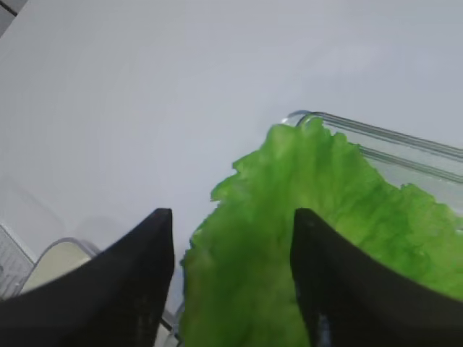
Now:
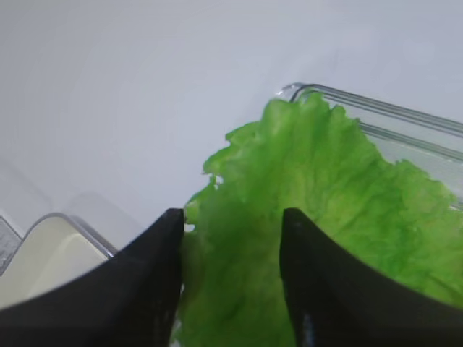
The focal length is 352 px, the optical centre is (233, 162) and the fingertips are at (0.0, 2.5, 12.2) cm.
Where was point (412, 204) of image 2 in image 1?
[419, 227]
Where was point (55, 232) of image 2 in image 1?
[66, 257]
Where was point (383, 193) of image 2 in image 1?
[389, 216]
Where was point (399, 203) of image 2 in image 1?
[405, 226]
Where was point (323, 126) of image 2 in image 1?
[325, 152]
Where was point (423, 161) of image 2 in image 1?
[428, 185]
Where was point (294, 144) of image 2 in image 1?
[298, 167]
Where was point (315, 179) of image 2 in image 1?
[320, 203]
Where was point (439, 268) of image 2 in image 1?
[448, 292]
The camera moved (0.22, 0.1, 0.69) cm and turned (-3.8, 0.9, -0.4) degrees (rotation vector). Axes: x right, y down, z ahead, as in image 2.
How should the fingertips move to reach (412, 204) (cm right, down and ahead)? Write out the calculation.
In image 1: (419, 227)
Lens distortion: small
Corrected for the turn = (419, 227) rotated by (3.8, -0.9, 0.4) degrees = (410, 204)
Disparity in x = 410 − 412 = -2 px, too small to triangulate
Estimated depth ≈ 15.6 cm
Right of the camera = (x − centre x) × depth ÷ focal length = (412 − 233) × 15.6 ÷ 352 = 7.9 cm
Down from the camera = (y − centre y) × depth ÷ focal length = (204 − 162) × 15.6 ÷ 352 = 1.9 cm
Offset = (right, down, depth) − fingertips = (7.9, 1.9, 15.6) − (0.0, 2.5, 12.2) = (7.9, -0.6, 3.4) cm
Between the fingers? no
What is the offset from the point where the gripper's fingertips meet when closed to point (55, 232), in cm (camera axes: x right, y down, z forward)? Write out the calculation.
In image 1: (66, 257)
Lens distortion: small
Corrected for the turn = (66, 257) rotated by (3.8, -0.9, 0.4) degrees = (61, 232)
Disparity in x = 61 − 55 = 6 px, too small to triangulate
Estimated depth ≈ 28.2 cm
Right of the camera ≈ -14.1 cm
Down from the camera ≈ 5.5 cm
Offset = (right, down, depth) − fingertips = (-14.1, 5.5, 28.2) − (0.0, 2.5, 12.2) = (-14.1, 3.0, 16.0) cm
Between the fingers? no
